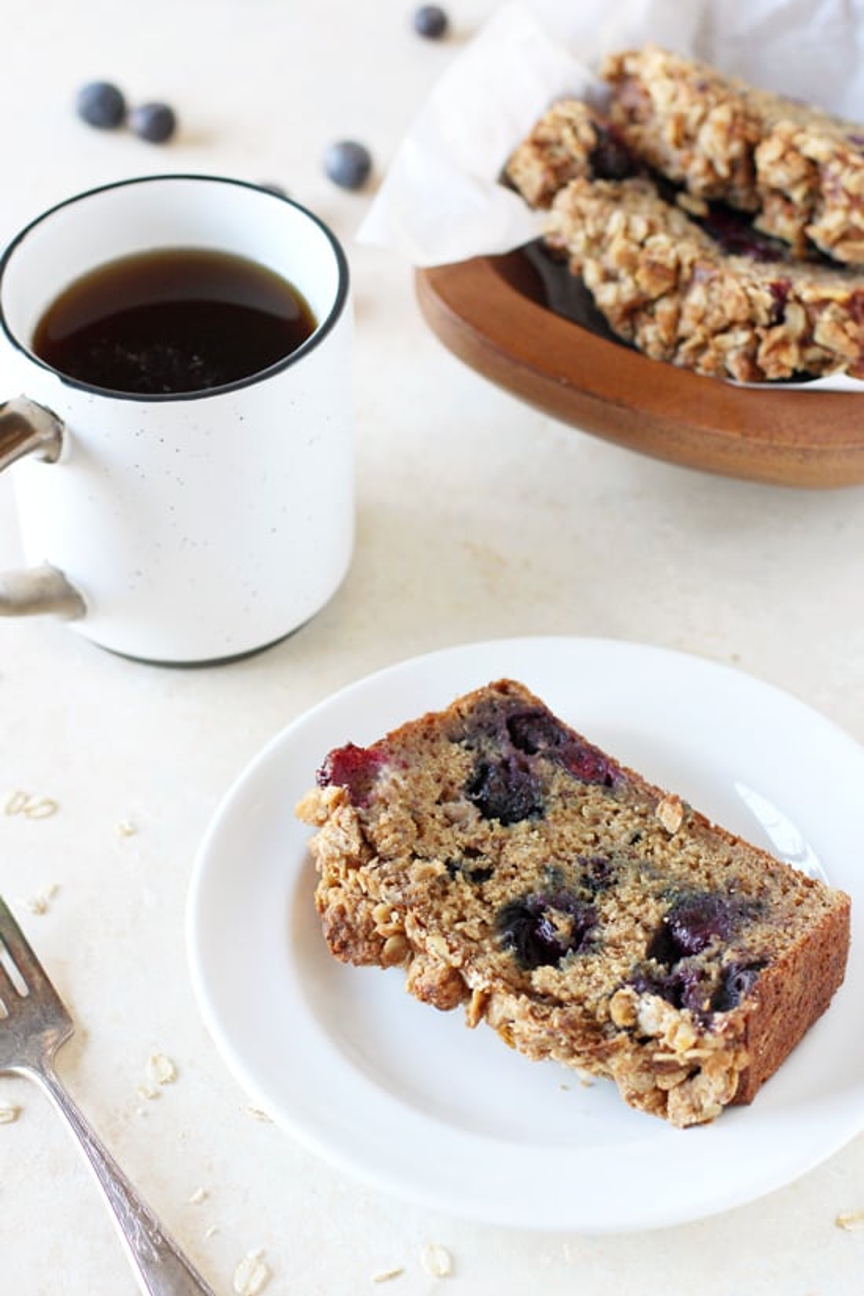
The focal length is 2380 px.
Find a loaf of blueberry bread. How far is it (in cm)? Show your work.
Position in the image: (571, 902)
Edges: (321, 775), (806, 1025)
Span in the image = sqrt((806 - 321)**2 + (1025 - 775)**2) = 546 px
True span ~ 11.0 cm
Depth = focal length * true span / span in the image = 2380 * 11.0 / 546 = 47.9 cm
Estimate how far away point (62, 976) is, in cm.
50.4
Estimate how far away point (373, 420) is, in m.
0.637
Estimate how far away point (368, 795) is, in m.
0.498
